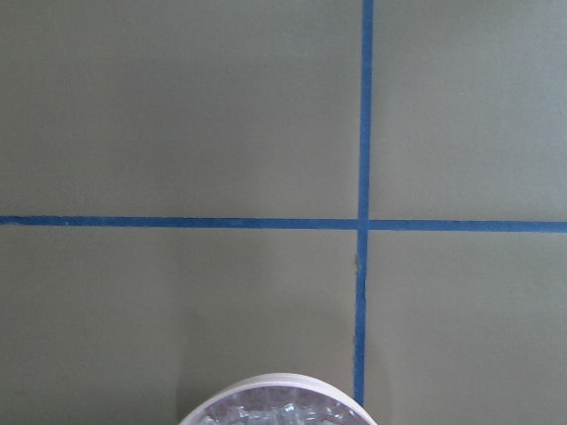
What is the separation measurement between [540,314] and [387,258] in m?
0.153

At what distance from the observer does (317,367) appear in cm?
44.0

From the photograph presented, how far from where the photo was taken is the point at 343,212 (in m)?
0.436

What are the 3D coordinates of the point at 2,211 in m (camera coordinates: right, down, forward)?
(-0.279, -0.001, 0.458)

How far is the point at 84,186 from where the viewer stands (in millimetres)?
453

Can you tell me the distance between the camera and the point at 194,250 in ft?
1.464

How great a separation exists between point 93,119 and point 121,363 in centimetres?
24.1

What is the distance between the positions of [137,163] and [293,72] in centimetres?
17.5

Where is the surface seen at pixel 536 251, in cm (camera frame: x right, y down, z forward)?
(23.8, 3.7, 42.4)

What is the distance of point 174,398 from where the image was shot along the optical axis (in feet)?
1.475

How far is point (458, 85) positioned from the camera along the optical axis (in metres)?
0.425

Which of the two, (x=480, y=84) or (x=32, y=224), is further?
(x=32, y=224)

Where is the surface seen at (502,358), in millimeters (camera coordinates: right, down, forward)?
(207, 138, 428)

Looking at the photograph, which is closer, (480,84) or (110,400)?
(480,84)

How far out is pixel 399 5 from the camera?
0.428 metres

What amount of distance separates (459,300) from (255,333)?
0.645ft

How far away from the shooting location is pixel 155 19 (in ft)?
1.458

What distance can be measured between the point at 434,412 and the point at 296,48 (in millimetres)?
372

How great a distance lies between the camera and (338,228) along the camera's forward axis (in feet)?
1.432

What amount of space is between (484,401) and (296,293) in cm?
20.5
